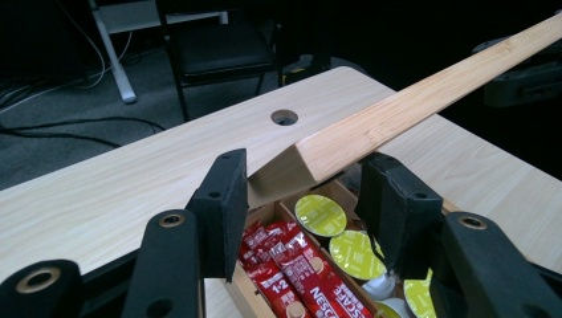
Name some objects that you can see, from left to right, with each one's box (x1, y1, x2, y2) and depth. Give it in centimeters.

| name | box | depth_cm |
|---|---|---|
| black chair | [156, 0, 282, 122] | 116.4 |
| wooden box | [225, 182, 376, 318] | 22.7 |
| red coffee stick packet | [239, 241, 260, 269] | 28.2 |
| red coffee stick packet | [247, 261, 311, 318] | 22.8 |
| red coffee stick packet | [270, 241, 345, 318] | 24.2 |
| red coffee stick packet | [282, 228, 374, 318] | 26.7 |

